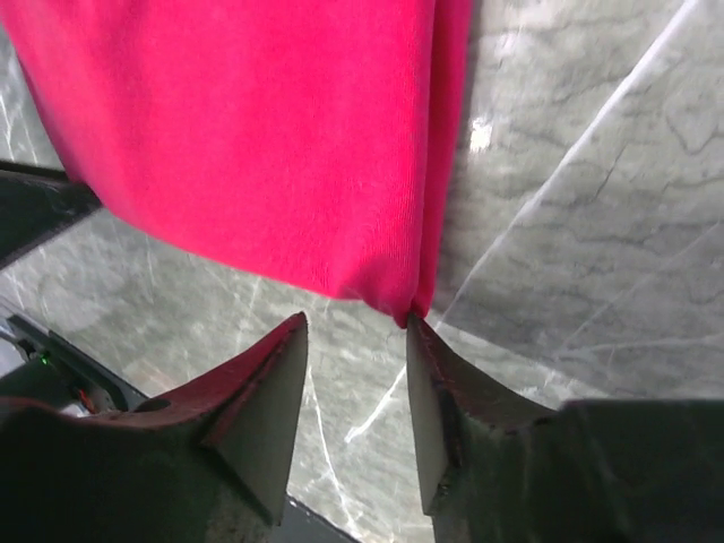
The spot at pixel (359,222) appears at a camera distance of 13.3 centimeters.
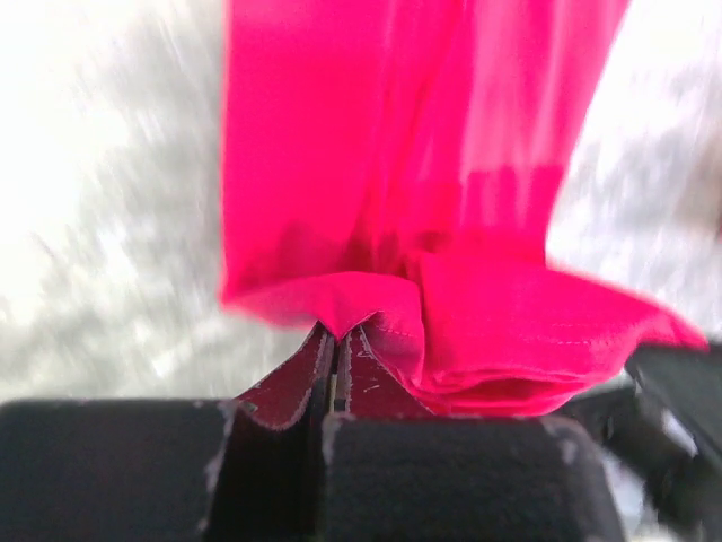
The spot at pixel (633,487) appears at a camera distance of 41.7 centimeters.
